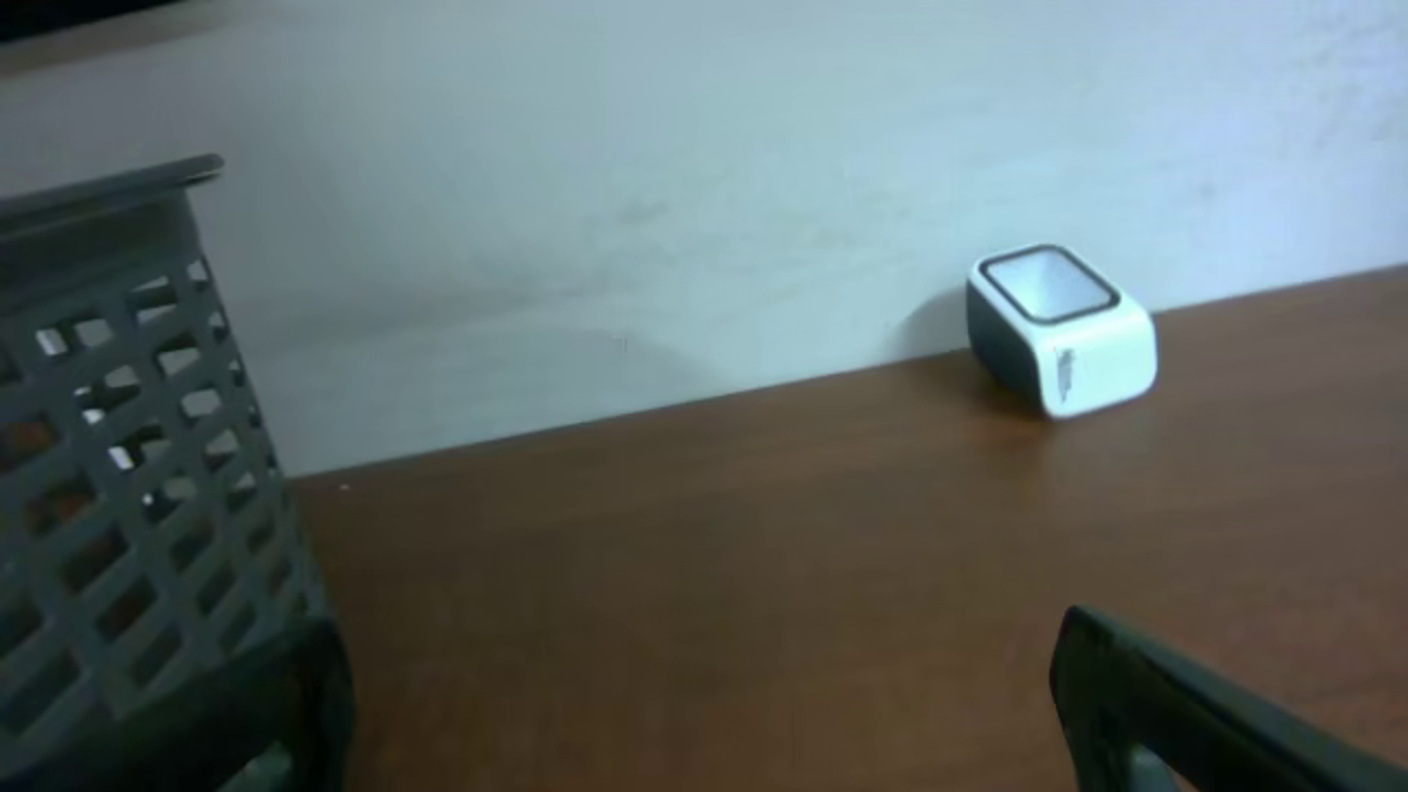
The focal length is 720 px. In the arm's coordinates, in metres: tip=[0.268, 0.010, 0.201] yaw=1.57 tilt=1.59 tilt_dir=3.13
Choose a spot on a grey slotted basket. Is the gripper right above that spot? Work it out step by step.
Grey slotted basket: at (159, 573)
Spot straight below the gripper: below the image
Gap right in the image ≈ -0.233 m
Gap up in the image ≈ 0.152 m
Image right, in the arm's axes = (cos(yaw), sin(yaw)) = (cos(1.57), sin(1.57)) = (0.001, 1.000)
Image up, in the arm's axes = (-sin(yaw), cos(yaw)) = (-1.000, 0.001)
Move = gap right · image right + gap up · image up = -0.233 · (0.001, 1.000) + 0.152 · (-1.000, 0.001) = (-0.152, -0.233) m
Goal = tip + move = (0.268, 0.010) + (-0.152, -0.233) = (0.116, -0.223) m
Distance to move = √((-0.152)² + (-0.233)²) = 0.278 m
Lined up (within 0.02 m)? 0.278 ≥ 0.02, so no
